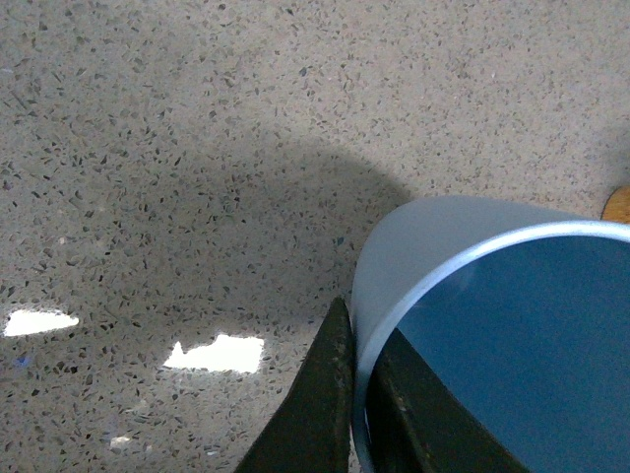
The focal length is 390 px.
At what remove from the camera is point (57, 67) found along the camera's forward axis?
5.05 inches

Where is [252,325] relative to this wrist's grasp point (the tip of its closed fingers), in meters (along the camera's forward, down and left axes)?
(0.059, 0.015, 0.036)

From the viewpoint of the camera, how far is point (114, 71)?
0.136 meters

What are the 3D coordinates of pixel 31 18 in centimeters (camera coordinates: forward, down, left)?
(12.5, -7.2, 9.1)

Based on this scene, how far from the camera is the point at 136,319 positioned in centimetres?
14.1

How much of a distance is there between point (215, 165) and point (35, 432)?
109 mm

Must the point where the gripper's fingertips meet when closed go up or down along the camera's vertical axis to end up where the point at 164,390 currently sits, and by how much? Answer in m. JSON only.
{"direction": "down", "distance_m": 0.037}

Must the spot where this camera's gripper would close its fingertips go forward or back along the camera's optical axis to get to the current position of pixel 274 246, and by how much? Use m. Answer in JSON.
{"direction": "forward", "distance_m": 0.062}

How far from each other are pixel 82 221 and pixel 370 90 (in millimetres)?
132

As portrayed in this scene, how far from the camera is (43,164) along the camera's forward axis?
127mm

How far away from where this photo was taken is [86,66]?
0.433ft

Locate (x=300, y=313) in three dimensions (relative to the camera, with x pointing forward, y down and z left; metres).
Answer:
(0.170, 0.030, 0.006)

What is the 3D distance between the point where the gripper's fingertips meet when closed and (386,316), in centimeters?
3.2

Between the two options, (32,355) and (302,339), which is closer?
(32,355)

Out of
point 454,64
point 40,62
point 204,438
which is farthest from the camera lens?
point 454,64

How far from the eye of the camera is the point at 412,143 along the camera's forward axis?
0.633ft

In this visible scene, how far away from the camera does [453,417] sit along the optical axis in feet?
0.208

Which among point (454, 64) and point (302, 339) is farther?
point (454, 64)

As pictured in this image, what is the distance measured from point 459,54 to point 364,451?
7.90 inches

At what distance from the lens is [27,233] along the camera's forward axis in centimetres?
12.6

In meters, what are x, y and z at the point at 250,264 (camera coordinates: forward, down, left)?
(0.159, 0.009, 0.026)

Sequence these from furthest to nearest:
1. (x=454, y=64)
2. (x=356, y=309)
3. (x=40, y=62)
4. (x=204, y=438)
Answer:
(x=454, y=64) → (x=204, y=438) → (x=40, y=62) → (x=356, y=309)

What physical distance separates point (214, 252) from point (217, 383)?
0.052 meters

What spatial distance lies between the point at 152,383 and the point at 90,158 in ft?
0.273

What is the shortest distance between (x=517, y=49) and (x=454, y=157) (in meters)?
0.082

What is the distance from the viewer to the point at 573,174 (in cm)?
24.9

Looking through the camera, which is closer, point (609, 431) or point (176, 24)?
point (609, 431)
